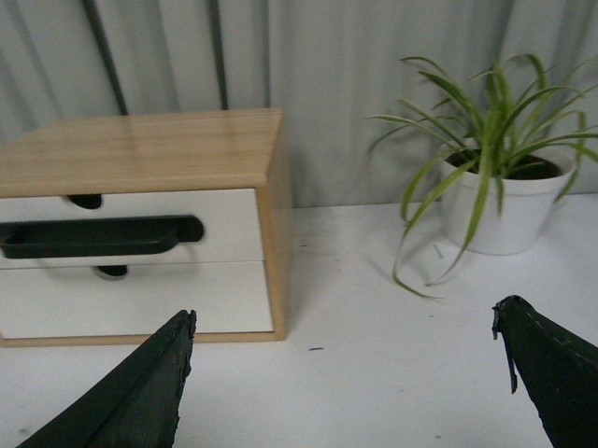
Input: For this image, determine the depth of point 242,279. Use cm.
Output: Roughly 38.7 centimeters.
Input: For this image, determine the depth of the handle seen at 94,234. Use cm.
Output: Roughly 34.4 centimeters.
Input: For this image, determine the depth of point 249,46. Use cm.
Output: Roughly 54.5 centimeters.
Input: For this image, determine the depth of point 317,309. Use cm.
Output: Roughly 48.5 centimeters.
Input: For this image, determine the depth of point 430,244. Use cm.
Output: Roughly 60.0 centimeters.
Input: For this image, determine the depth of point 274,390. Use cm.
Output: Roughly 38.5 centimeters.
